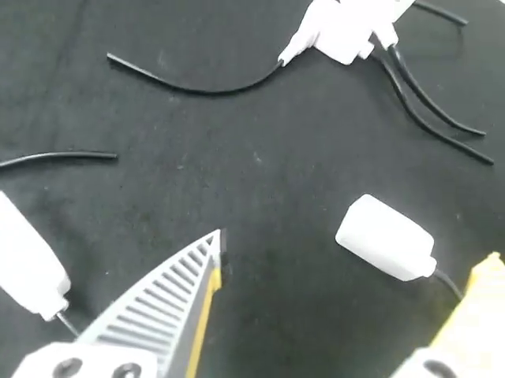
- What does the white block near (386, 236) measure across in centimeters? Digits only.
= 3.4
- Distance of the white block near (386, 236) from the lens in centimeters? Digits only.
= 19.9
